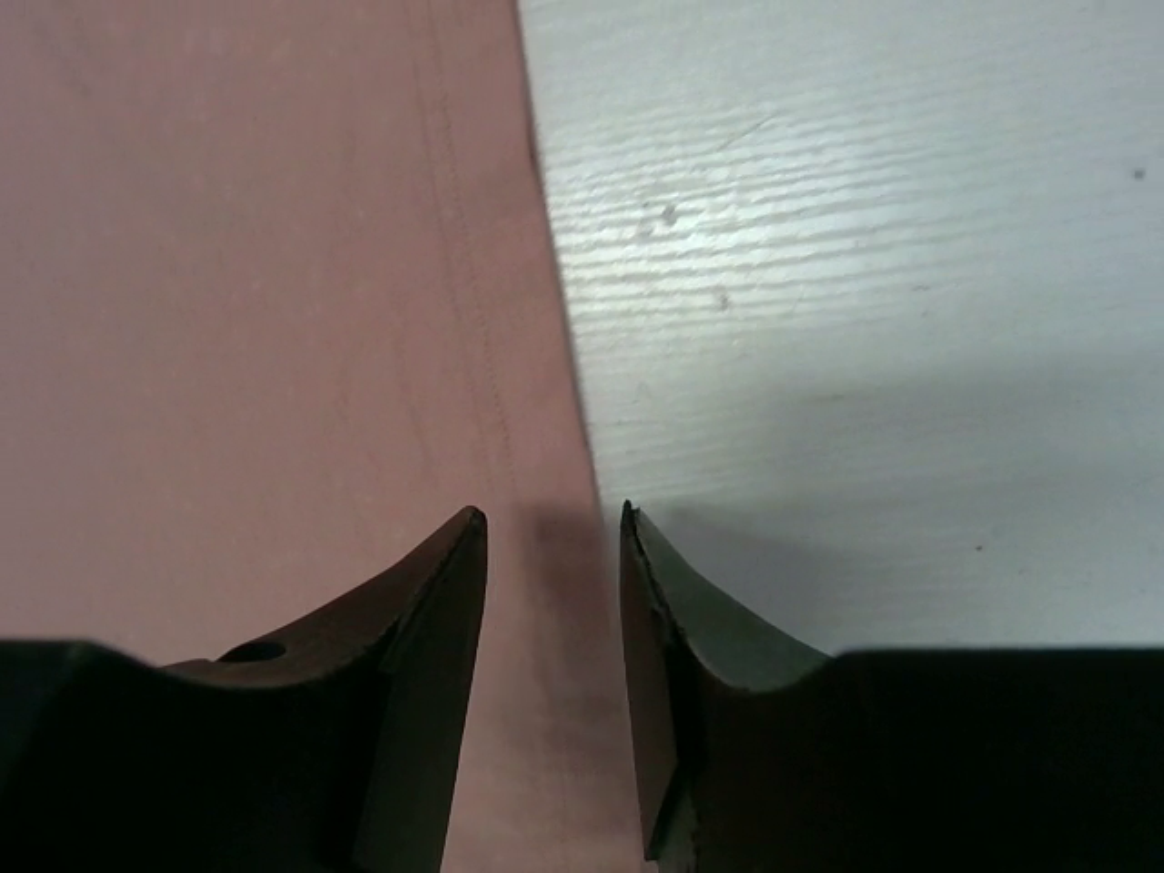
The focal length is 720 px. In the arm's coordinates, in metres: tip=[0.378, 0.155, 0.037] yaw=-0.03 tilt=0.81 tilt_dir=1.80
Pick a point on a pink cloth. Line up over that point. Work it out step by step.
Pink cloth: at (284, 335)
Spot straight below the gripper: (581, 505)
Offset right in the picture ≈ -0.079 m
Offset up in the picture ≈ 0.041 m
Picture right, in the arm's axes = (cos(yaw), sin(yaw)) = (cos(-0.03), sin(-0.03)) = (1.000, -0.030)
Picture up, in the arm's axes = (-sin(yaw), cos(yaw)) = (0.030, 1.000)
Move = offset right * picture right + offset up * picture up = -0.079 * (1.000, -0.030) + 0.041 * (0.030, 1.000) = (-0.078, 0.043) m
Goal = tip + move = (0.378, 0.155) + (-0.078, 0.043) = (0.300, 0.198) m
Length of the move = sqrt((-0.078)^2 + 0.043^2) = 0.089 m
Lined up to begin with (within 0.02 m)? 0.089 >= 0.02, so no
